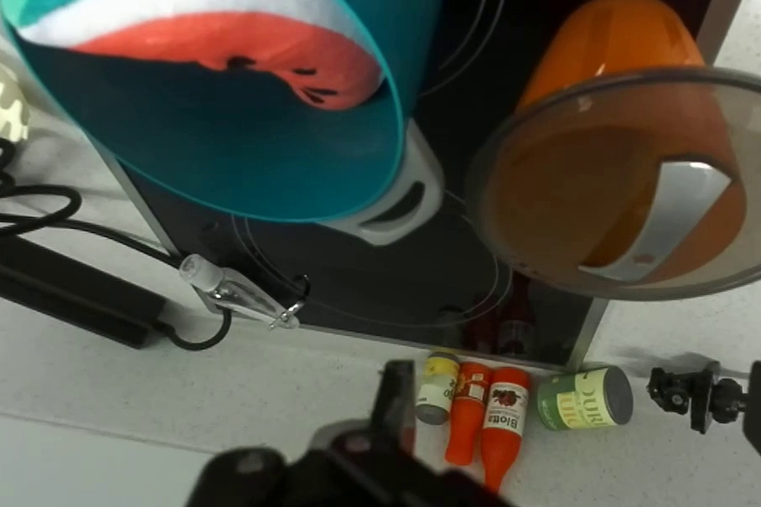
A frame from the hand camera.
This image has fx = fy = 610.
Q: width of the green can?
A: 41 millimeters
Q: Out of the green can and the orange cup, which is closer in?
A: The orange cup
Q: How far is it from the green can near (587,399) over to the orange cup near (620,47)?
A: 304 millimeters
